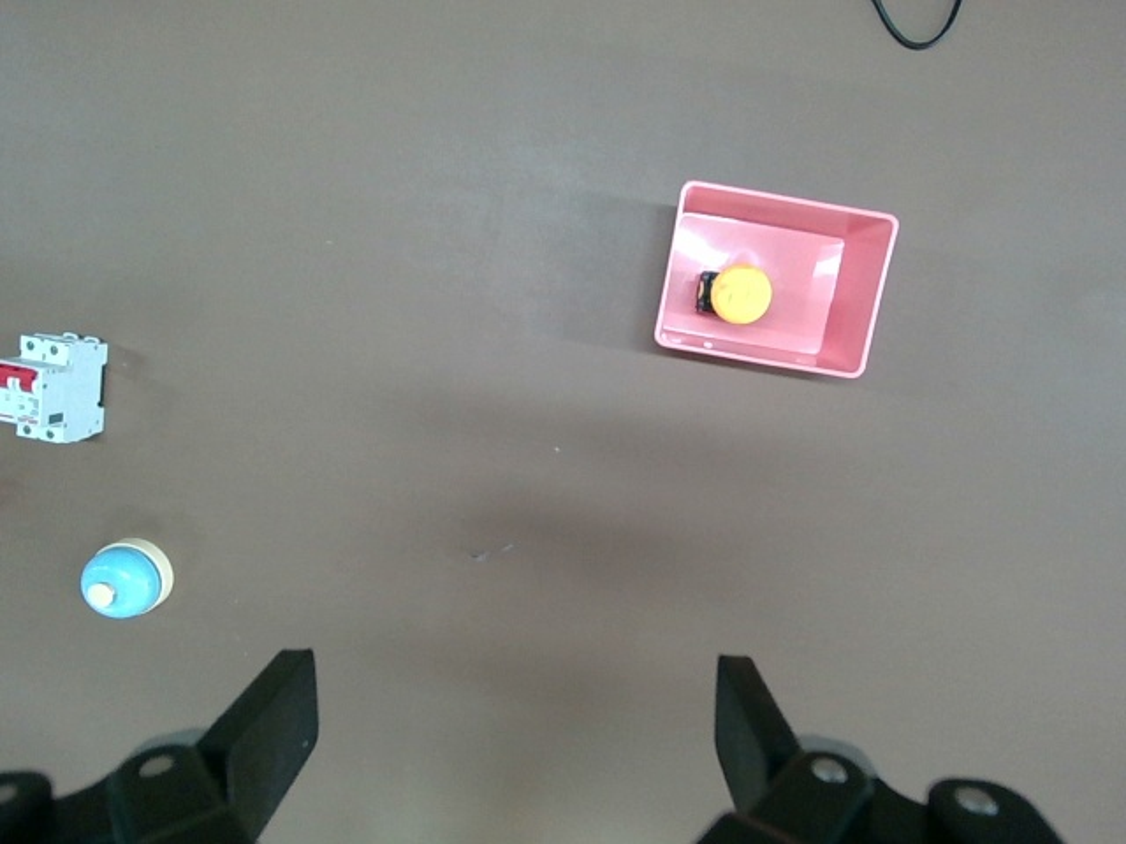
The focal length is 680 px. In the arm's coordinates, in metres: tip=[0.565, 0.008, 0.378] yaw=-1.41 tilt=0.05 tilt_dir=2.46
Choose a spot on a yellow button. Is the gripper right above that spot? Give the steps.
Yellow button: at (741, 289)
Going straight down, the gripper lands at: (565, 429)
Gap right in the picture ≈ 0.117 m
Gap up in the picture ≈ 0.104 m
Picture right, in the arm's axes = (cos(yaw), sin(yaw)) = (cos(-1.41), sin(-1.41)) = (0.160, -0.987)
Picture up, in the arm's axes = (-sin(yaw), cos(yaw)) = (0.987, 0.160)
Move = gap right × picture right + gap up × picture up = 0.117 × (0.160, -0.987) + 0.104 × (0.987, 0.160) = (0.121, -0.099) m
Goal = tip + move = (0.565, 0.008) + (0.121, -0.099) = (0.686, -0.091) m
Distance to move = √(0.121² + (-0.099)²) = 0.156 m
Lined up (within 0.02 m)? 0.156 ≥ 0.02, so no
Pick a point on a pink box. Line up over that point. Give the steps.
Pink box: at (822, 254)
Going straight down, the gripper lands at: (565, 429)
Gap right in the picture ≈ 0.196 m
Gap up in the picture ≈ 0.133 m
Picture right, in the arm's axes = (cos(yaw), sin(yaw)) = (cos(-1.41), sin(-1.41)) = (0.160, -0.987)
Picture up, in the arm's axes = (-sin(yaw), cos(yaw)) = (0.987, 0.160)
Move = gap right × picture right + gap up × picture up = 0.196 × (0.160, -0.987) + 0.133 × (0.987, 0.160) = (0.163, -0.172) m
Goal = tip + move = (0.565, 0.008) + (0.163, -0.172) = (0.728, -0.164) m
Distance to move = √(0.163² + (-0.172)²) = 0.237 m
Already lined up (within 0.02 m)? 0.237 ≥ 0.02, so no
